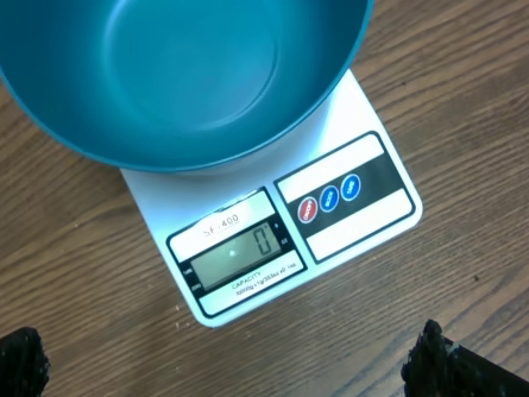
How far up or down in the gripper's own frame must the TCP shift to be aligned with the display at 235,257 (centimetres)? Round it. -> It's 5 cm down in the gripper's frame.
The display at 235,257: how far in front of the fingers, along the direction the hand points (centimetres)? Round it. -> Looks like 13 cm.
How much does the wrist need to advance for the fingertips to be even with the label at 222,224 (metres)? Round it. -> 0.14 m from the fingertips.
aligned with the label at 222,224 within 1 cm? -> Nope.
